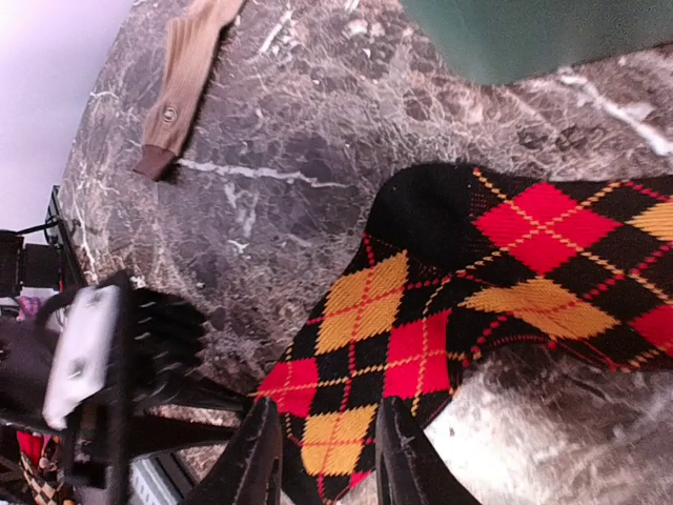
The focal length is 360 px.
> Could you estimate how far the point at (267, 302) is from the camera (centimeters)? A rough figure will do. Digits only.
20
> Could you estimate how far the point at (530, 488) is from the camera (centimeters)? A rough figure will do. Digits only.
11
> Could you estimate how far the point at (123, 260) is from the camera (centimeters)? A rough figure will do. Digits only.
32
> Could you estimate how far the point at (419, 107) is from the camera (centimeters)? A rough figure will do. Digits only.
16
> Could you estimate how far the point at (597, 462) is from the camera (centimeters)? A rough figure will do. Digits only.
10
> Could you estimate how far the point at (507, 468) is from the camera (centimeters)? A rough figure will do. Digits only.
12
